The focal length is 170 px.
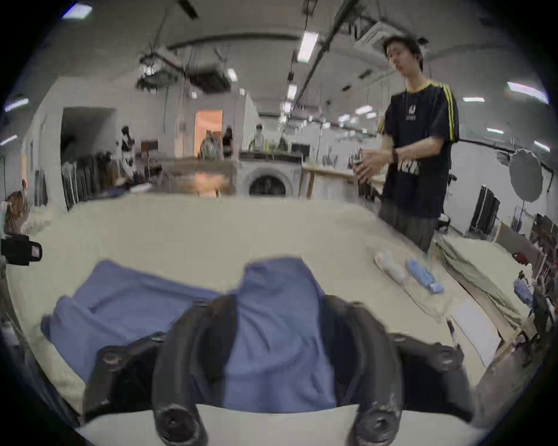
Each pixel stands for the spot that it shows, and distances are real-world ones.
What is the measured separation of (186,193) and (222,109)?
5.391 m

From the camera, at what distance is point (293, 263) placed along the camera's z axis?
17.11 inches

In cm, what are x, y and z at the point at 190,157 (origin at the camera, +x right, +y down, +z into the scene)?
(-105.5, -78.5, 173.1)

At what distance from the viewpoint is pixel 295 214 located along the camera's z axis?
0.808 metres

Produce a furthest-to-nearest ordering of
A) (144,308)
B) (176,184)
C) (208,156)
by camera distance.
(176,184) → (208,156) → (144,308)

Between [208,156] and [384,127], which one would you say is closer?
[384,127]

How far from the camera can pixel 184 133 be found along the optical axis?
5.159 metres

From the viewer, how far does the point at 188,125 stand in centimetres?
512.9

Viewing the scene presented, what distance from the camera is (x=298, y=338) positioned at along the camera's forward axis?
0.248m

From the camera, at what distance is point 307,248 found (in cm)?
53.8

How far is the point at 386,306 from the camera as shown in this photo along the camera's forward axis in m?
0.313

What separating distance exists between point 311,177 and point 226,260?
4.295 ft

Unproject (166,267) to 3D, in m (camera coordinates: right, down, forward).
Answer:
(-0.302, 0.119, 0.374)

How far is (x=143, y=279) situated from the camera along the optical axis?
0.311m

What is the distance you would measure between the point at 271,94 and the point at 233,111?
2735 mm

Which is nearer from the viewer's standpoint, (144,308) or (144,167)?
(144,308)

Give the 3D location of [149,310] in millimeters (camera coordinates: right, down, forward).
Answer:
(-269, 181, 247)

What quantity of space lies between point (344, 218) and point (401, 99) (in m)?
0.730

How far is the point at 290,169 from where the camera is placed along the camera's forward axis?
4.759ft

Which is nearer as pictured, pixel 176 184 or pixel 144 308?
pixel 144 308

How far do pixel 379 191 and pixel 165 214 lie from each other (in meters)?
4.267

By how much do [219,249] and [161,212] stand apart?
45.2 cm

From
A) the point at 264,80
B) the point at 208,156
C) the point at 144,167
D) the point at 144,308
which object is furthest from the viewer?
the point at 264,80
